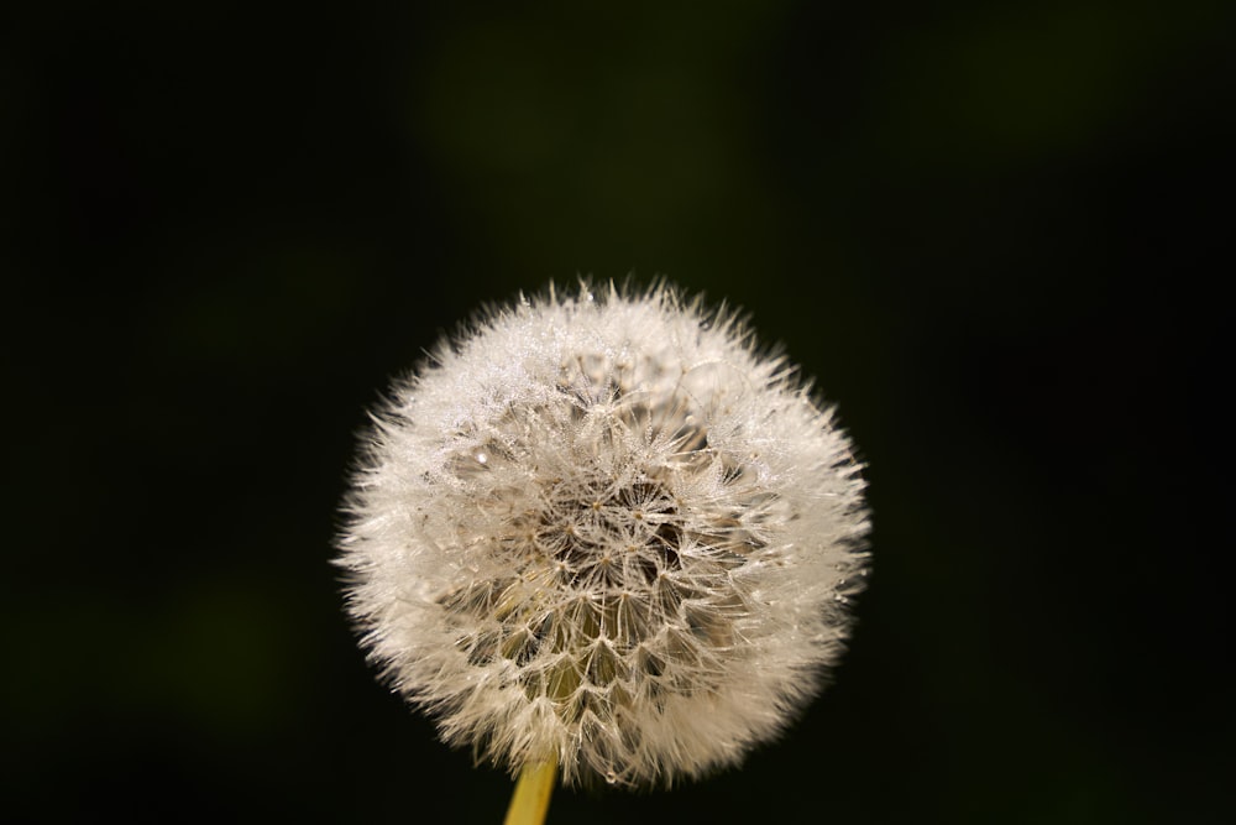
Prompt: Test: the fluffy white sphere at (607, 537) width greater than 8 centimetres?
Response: no

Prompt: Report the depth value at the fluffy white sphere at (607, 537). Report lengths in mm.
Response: about 144 millimetres

